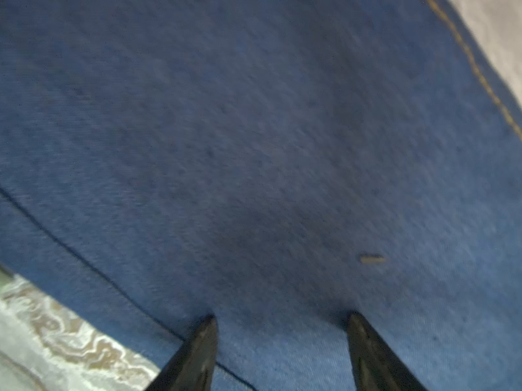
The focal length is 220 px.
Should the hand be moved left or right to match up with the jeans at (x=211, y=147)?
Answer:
Left.
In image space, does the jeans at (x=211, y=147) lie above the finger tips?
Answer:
Yes.
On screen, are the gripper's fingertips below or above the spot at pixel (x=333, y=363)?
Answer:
Above.
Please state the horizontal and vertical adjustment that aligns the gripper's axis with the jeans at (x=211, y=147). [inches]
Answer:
1.0 inches left / 2.7 inches up.
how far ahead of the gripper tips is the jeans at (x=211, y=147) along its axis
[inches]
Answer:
0.6 inches.
